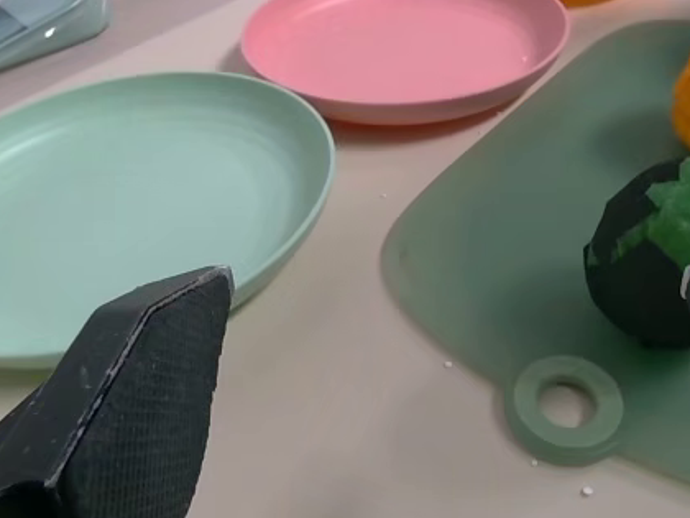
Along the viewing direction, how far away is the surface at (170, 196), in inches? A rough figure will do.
12 in
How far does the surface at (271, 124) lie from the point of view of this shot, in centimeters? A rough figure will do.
33 cm
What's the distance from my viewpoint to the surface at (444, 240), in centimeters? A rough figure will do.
26 cm
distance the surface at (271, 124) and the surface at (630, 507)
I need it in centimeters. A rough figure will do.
23 cm
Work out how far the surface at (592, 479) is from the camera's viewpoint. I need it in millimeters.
186 mm
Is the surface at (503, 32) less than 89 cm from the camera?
yep
